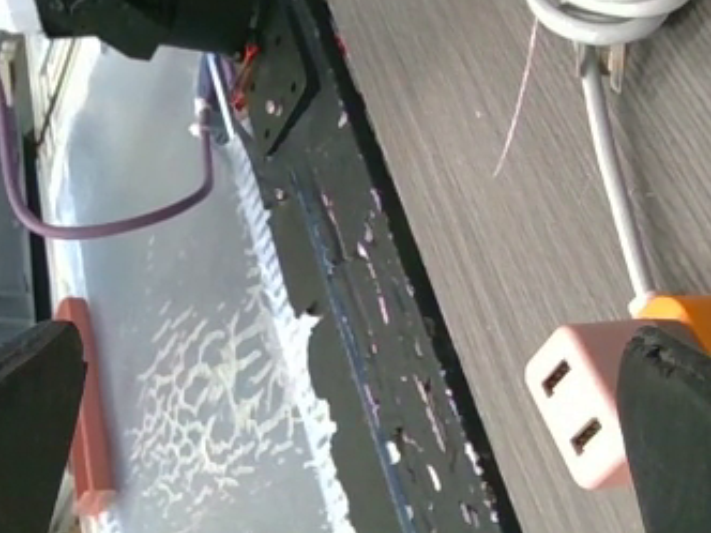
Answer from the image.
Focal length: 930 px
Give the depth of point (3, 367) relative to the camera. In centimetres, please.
Roughly 12.2 centimetres.
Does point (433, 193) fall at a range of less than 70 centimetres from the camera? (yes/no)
Yes.
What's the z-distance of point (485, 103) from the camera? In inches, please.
Roughly 15.7 inches.
